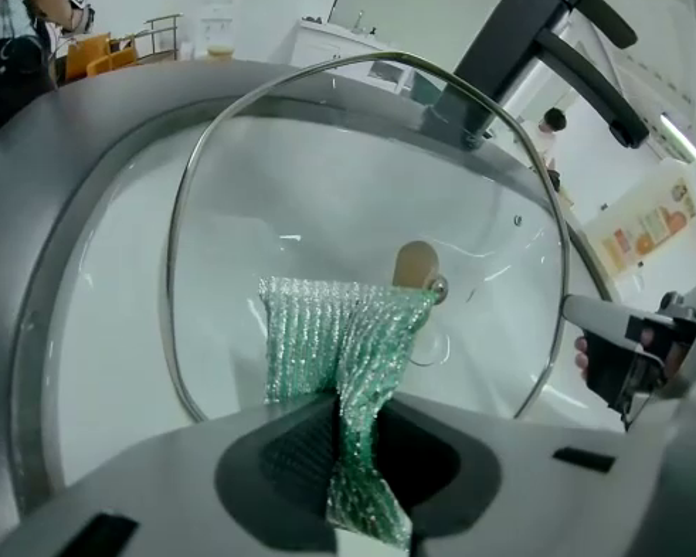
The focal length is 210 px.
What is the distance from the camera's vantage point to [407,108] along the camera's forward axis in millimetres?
148

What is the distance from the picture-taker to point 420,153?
138mm

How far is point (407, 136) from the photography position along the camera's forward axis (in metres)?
0.125

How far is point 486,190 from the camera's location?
0.179 metres

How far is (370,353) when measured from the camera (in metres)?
0.094

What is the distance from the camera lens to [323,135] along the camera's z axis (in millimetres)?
113

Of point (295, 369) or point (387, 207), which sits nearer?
point (295, 369)

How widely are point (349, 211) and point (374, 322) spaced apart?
0.091 metres

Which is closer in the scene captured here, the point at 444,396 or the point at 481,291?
the point at 444,396

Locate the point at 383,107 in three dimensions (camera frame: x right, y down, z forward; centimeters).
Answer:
(2.5, -12.2, 12.8)

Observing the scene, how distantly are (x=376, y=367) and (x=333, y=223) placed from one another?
4.14 inches

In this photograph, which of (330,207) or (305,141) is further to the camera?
(330,207)

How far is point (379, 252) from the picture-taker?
184 mm

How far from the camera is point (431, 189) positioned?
0.162 meters

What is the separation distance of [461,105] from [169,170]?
0.212 m

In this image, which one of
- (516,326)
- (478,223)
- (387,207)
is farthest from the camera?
(516,326)

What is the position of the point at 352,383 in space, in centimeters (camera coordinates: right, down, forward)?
(0.2, 4.8, 9.1)

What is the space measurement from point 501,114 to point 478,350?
0.259 meters

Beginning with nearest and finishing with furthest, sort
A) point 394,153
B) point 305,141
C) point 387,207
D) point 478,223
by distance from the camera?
1. point 305,141
2. point 394,153
3. point 387,207
4. point 478,223

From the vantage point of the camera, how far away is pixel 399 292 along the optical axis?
0.322 feet

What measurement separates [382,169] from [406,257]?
67 mm

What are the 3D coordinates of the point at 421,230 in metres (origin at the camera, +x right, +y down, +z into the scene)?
(0.067, -0.044, 0.186)

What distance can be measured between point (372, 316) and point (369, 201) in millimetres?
95
